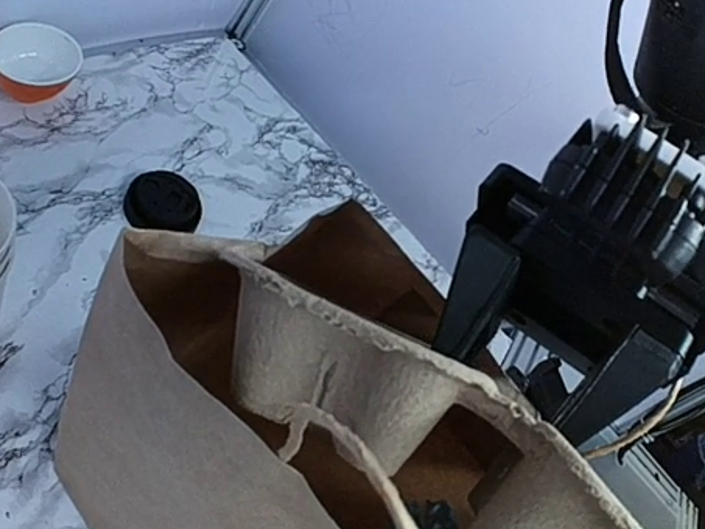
How much more remote from the camera is the spot at [227, 223] than the spot at [599, 336]? Measure in metres. Leave out the unit. 0.426
Camera distance of the spot at [44, 311]? Measure in metres. Leave out the unit. 0.426
Which sits in front relative to the camera, the spot at [193, 108] or the spot at [263, 11]? spot at [193, 108]
Is the spot at [652, 283] less than 0.26 m out from the lens? Answer yes or no. Yes.
I'd like the distance from the camera to the spot at [354, 148]. Measure in metres. Leave out the unit. 0.872
